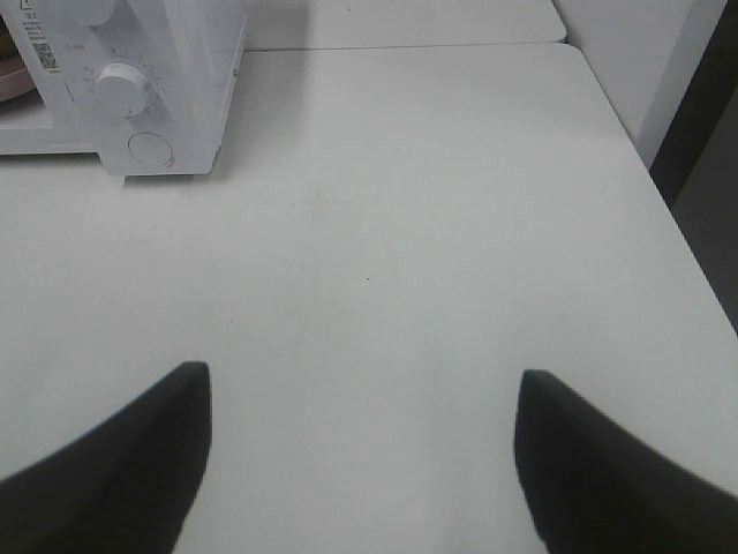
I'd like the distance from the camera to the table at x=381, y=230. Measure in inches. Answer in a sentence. The camera is separated from the table at x=381, y=230 by 18.9 inches.
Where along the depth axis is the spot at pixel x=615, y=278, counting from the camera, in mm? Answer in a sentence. The spot at pixel x=615, y=278 is at a depth of 441 millimetres.
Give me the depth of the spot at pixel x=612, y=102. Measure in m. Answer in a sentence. Looking through the camera, the spot at pixel x=612, y=102 is about 0.602 metres away.
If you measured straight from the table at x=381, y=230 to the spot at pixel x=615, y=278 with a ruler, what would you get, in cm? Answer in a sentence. The real-world distance between the table at x=381, y=230 and the spot at pixel x=615, y=278 is approximately 18.6 centimetres.
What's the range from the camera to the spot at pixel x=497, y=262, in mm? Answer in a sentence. The range from the camera to the spot at pixel x=497, y=262 is 454 millimetres.
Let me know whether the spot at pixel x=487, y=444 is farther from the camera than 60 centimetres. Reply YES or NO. NO
